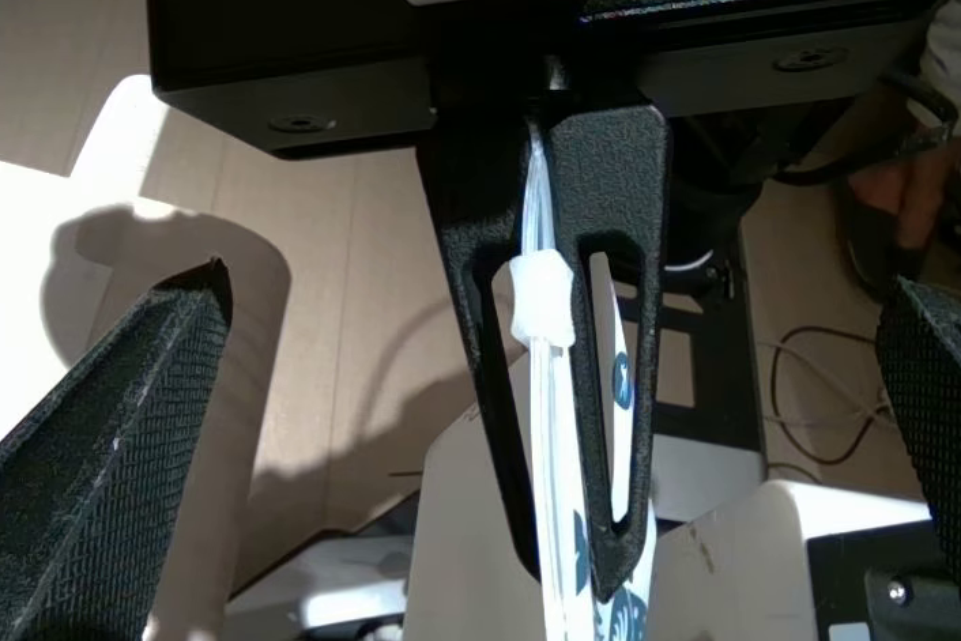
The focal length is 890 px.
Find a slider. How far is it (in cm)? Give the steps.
Location: (541, 300)
Opposite edges: (540, 249), (542, 343)
Apparent size = √((542 − 540)² + (343 − 249)²) = 94 px
Actual size ≈ 1.4 cm
Distance = focal length × actual size / apparent size = 890 × 1.4 / 94 = 13.3 cm
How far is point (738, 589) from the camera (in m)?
0.275
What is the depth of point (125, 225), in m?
0.363
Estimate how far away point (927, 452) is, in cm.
10.5
